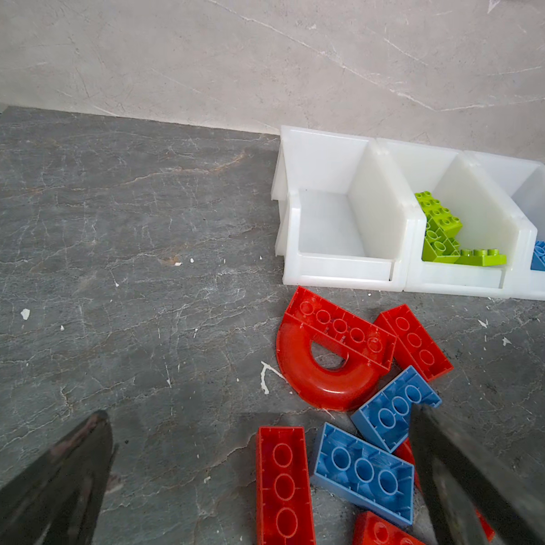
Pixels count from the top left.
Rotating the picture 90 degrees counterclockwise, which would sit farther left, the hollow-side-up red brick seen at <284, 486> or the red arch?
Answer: the red arch
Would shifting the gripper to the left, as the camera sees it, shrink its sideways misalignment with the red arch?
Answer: no
